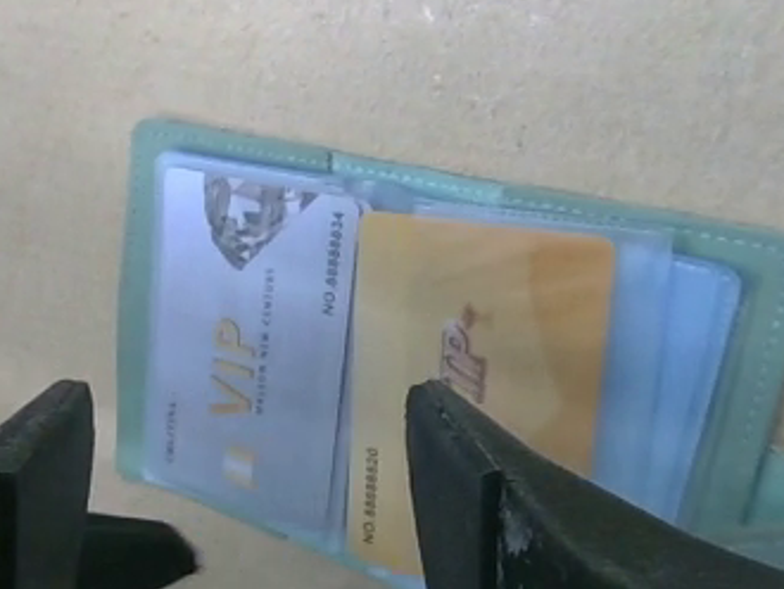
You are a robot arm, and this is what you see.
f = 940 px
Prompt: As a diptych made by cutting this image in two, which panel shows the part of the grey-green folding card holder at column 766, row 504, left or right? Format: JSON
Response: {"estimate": "right"}

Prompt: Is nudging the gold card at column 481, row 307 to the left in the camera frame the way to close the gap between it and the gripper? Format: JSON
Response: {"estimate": "yes"}

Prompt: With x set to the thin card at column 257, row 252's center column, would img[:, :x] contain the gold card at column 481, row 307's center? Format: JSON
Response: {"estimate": "no"}

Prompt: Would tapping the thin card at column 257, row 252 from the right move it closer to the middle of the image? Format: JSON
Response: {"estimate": "no"}

